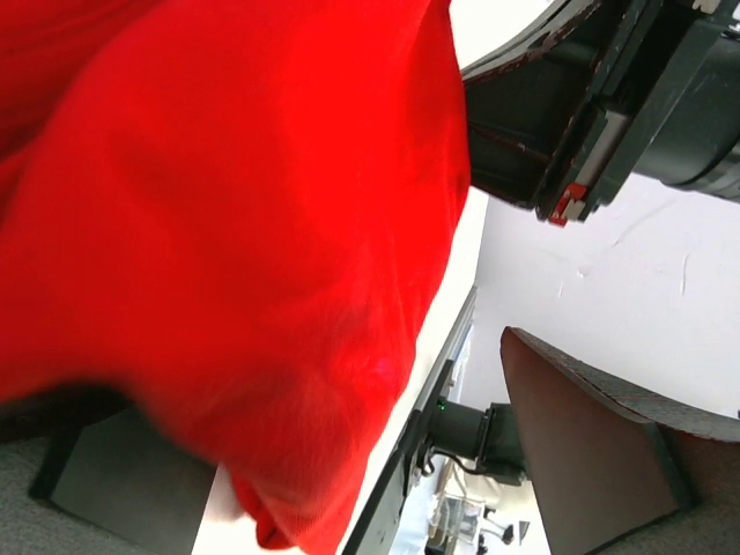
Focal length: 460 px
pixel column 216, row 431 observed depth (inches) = 3.7
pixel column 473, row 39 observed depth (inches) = 11.5
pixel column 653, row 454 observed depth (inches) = 2.7
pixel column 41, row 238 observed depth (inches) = 2.7
